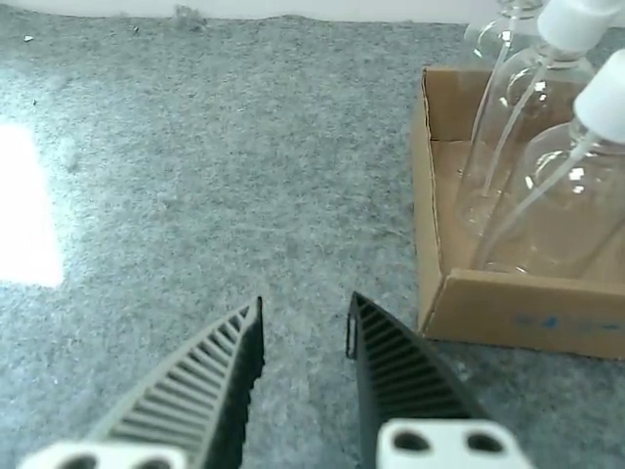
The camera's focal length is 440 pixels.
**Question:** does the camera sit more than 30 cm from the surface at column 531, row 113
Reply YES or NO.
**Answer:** NO

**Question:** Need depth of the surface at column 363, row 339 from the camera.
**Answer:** Around 11.3 cm

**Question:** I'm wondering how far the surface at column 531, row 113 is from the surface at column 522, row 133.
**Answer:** Around 1.1 cm

